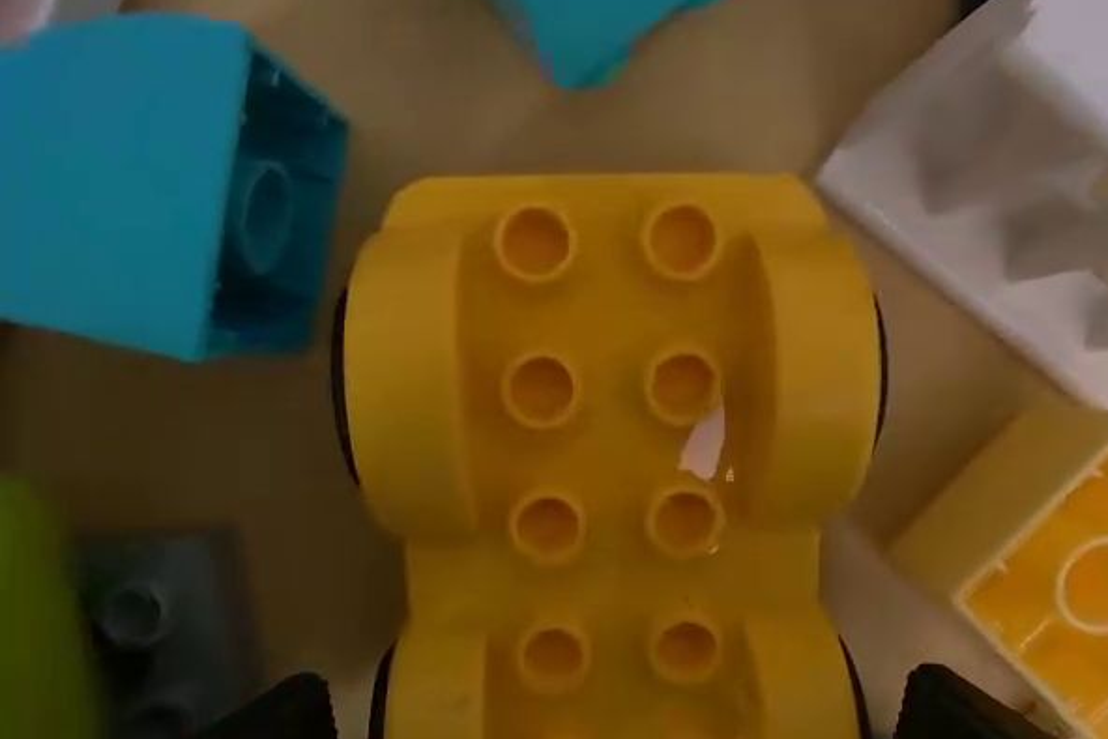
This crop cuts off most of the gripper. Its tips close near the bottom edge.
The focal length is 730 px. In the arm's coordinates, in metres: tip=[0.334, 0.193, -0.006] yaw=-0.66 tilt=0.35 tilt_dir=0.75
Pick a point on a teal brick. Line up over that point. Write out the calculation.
Teal brick: at (111, 189)
Where the gripper would land: (618, 711)
Error right in the image ≈ -0.050 m
Error up in the image ≈ 0.063 m
Image right, in the arm's axes = (cos(yaw), sin(yaw)) = (cos(-0.66), sin(-0.66)) = (0.790, -0.613)
Image up, in the arm's axes = (-sin(yaw), cos(yaw)) = (0.613, 0.790)
Move = error right × image right + error up × image up = -0.050 × (0.790, -0.613) + 0.063 × (0.613, 0.790) = (-0.001, 0.080) m
New position = tip + move = (0.334, 0.193) + (-0.001, 0.080) = (0.333, 0.273) m
Length of the move = √((-0.001)² + 0.080²) = 0.080 m
Already lined up (within 0.02 m)? 0.080 ≥ 0.02, so no
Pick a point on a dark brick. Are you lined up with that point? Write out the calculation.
Dark brick: at (169, 637)
Where the gripper would land: (618, 711)
Error right in the image ≈ -0.061 m
Error up in the image ≈ 0.008 m
Image right, in the arm's axes = (cos(yaw), sin(yaw)) = (cos(-0.66), sin(-0.66)) = (0.790, -0.613)
Image up, in the arm's axes = (-sin(yaw), cos(yaw)) = (0.613, 0.790)
Move = error right × image right + error up × image up = -0.061 × (0.790, -0.613) + 0.008 × (0.613, 0.790) = (-0.043, 0.044) m
New position = tip + move = (0.334, 0.193) + (-0.043, 0.044) = (0.291, 0.237) m
Length of the move = √((-0.043)² + 0.044²) = 0.062 m
Lined up (within 0.02 m)? 0.062 ≥ 0.02, so no
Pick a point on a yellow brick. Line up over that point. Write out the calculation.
Yellow brick: at (1105, 579)
Where the gripper would land: (618, 711)
Error right in the image ≈ 0.066 m
Error up in the image ≈ 0.017 m
Image right, in the arm's axes = (cos(yaw), sin(yaw)) = (cos(-0.66), sin(-0.66)) = (0.790, -0.613)
Image up, in the arm's axes = (-sin(yaw), cos(yaw)) = (0.613, 0.790)
Move = error right × image right + error up × image up = 0.066 × (0.790, -0.613) + 0.017 × (0.613, 0.790) = (0.063, -0.027) m
New position = tip + move = (0.334, 0.193) + (0.063, -0.027) = (0.397, 0.166) m
Length of the move = √(0.063² + (-0.027)²) = 0.069 m
Already lined up (within 0.02 m)? 0.069 ≥ 0.02, so no
